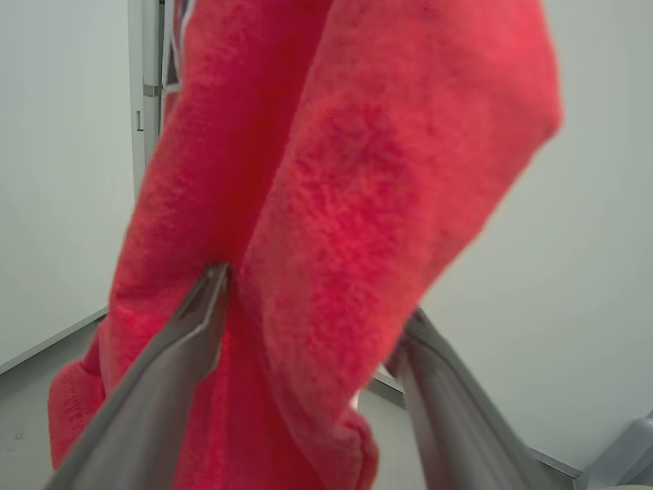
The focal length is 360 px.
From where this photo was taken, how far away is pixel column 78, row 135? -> Around 50.6 cm.
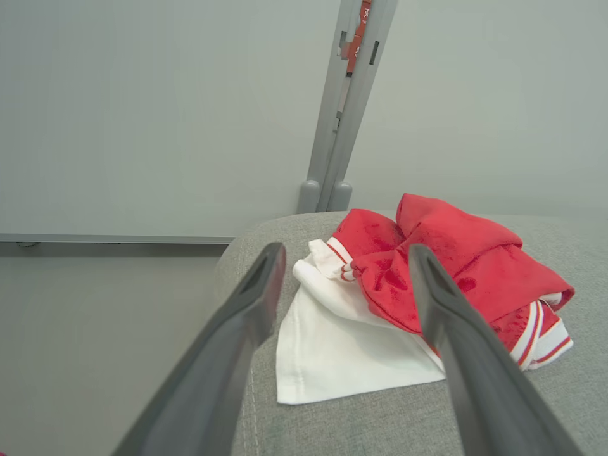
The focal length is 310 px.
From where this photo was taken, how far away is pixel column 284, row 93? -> Around 52.0 cm.
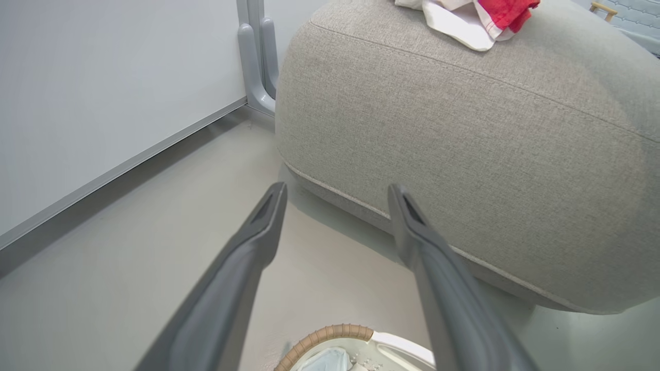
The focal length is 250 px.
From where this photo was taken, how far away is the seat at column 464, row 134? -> Around 25.1 cm.
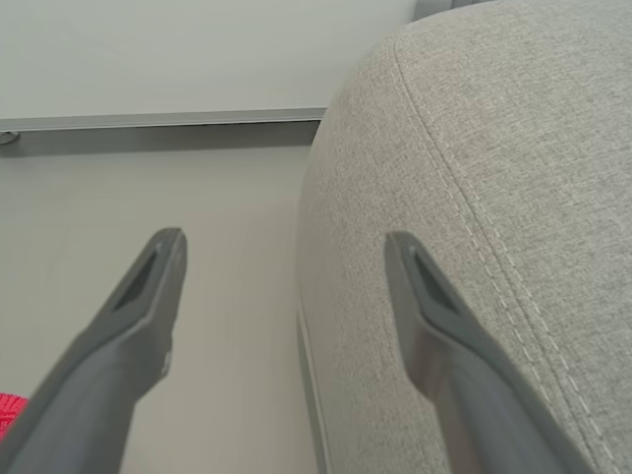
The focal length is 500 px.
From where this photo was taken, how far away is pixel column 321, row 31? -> Around 57.2 cm.
